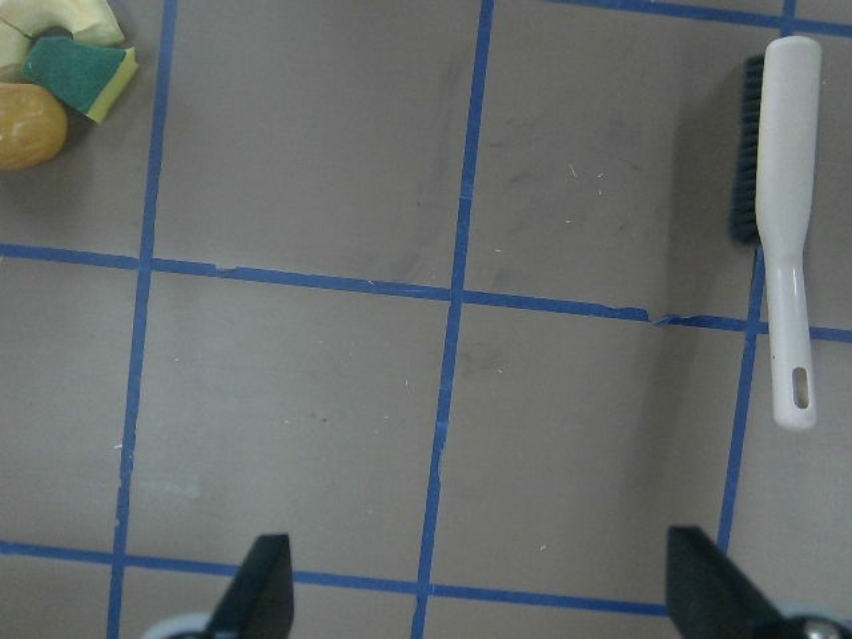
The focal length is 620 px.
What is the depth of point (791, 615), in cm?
50.3
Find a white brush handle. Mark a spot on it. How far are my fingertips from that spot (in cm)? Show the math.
Where the fingertips would meet: at (474, 544), depth ≈ 16.0 cm
White brush handle: at (791, 65), depth ≈ 43.4 cm
Forward = object depth − fingertip depth = 43.4 − 16.0 = 27.4 cm
Right of the fingertips ≈ 24.5 cm
Down from the fingertips ≈ -23.9 cm
Straight-line distance = √(forward² + right² + down²) = √(27.4² + 24.5² + (-23.9)²) = 43.8 cm
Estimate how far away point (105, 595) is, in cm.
49.3
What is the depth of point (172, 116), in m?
0.476
